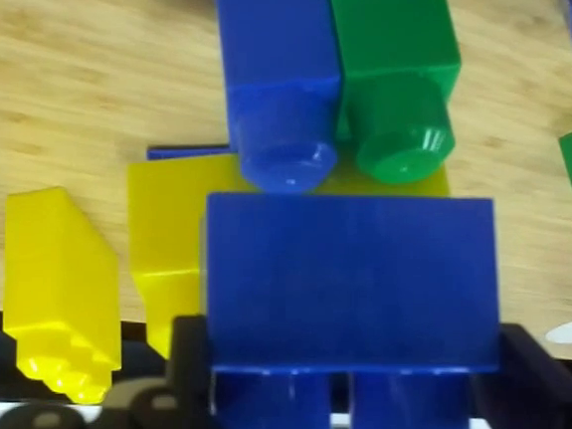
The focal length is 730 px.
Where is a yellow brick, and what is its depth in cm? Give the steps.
Location: (60, 315)
Edge pixels: (61, 188), (61, 392)
Span in pixels = 392 - 188 = 204 px
Real span: about 10.7 cm
Depth = focal length * real span / span in pixels = 730 * 10.7 / 204 = 38.3 cm
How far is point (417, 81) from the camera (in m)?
0.181
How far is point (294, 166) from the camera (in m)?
0.188
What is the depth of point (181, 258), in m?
0.209
